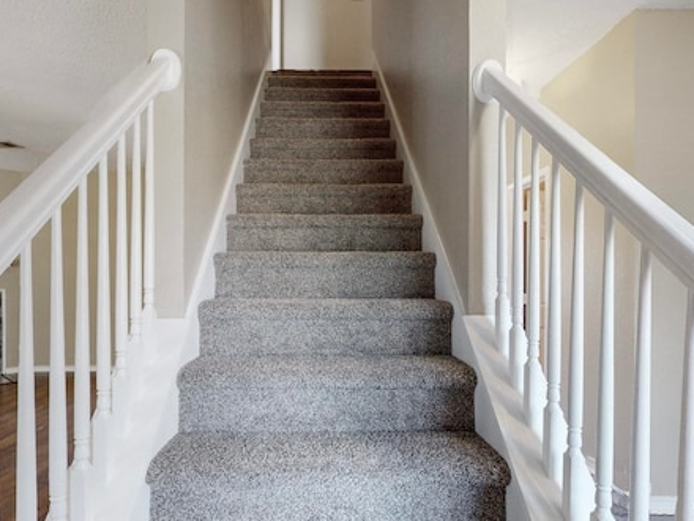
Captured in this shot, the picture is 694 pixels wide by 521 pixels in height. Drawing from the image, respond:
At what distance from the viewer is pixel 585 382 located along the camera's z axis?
282cm

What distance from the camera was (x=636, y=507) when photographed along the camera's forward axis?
0.82 metres

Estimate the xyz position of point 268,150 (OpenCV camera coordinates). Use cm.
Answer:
(-43, -59, 255)

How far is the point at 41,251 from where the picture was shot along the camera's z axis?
4918mm

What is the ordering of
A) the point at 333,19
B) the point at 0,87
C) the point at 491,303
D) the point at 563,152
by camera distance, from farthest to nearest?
the point at 333,19 > the point at 0,87 > the point at 491,303 > the point at 563,152

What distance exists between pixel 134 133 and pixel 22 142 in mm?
4001

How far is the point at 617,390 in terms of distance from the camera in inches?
104

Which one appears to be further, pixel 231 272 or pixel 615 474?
pixel 615 474

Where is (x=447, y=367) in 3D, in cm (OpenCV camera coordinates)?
(28, 31, 136)

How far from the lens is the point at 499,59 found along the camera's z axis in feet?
4.70

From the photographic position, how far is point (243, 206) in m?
2.15

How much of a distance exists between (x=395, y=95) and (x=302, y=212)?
109cm

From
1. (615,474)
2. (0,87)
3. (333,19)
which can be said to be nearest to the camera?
(615,474)

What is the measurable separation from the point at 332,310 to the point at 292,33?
435cm

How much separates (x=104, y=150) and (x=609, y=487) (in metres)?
1.21

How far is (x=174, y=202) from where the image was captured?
135 centimetres

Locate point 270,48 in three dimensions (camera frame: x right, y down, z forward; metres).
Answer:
(-0.62, -1.69, 3.81)

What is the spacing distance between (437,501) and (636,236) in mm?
715

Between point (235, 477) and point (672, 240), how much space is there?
0.98 m

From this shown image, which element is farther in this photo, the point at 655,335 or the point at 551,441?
the point at 655,335

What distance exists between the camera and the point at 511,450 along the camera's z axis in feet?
3.67

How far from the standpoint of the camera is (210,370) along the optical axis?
131 cm

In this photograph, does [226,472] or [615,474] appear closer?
[226,472]
